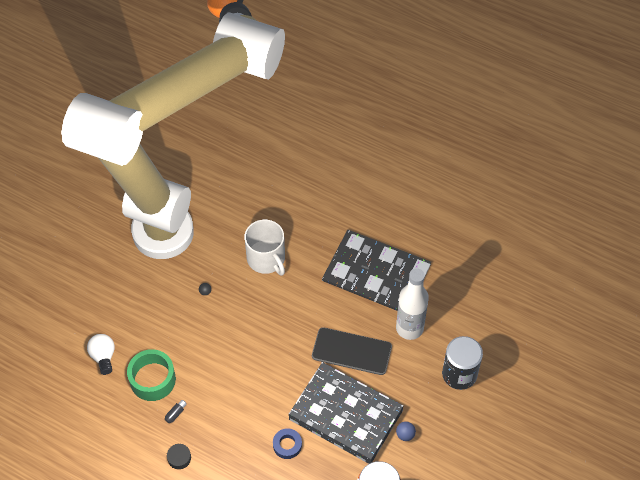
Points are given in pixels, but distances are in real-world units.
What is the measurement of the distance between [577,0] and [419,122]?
0.561 m

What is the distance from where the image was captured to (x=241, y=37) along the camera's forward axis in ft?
7.968

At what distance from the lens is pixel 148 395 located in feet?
8.478

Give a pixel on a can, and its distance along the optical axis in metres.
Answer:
(462, 362), 2.532 metres

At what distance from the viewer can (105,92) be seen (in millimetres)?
3018

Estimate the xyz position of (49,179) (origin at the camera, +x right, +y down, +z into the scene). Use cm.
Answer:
(-62.3, -13.9, 289.1)

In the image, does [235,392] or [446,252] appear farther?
[446,252]

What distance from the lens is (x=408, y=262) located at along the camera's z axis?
2.765 metres

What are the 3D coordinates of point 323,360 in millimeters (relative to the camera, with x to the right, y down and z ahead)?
(7, 254, 2647)

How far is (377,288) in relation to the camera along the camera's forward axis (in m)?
2.732

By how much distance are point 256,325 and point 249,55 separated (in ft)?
1.983

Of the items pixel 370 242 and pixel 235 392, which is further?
pixel 370 242

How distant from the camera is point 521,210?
2846 mm

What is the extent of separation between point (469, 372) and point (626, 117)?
825mm

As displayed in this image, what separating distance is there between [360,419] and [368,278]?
34.1 centimetres

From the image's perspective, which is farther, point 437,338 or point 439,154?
point 439,154

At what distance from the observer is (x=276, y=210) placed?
9.341ft

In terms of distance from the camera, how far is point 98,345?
2613mm
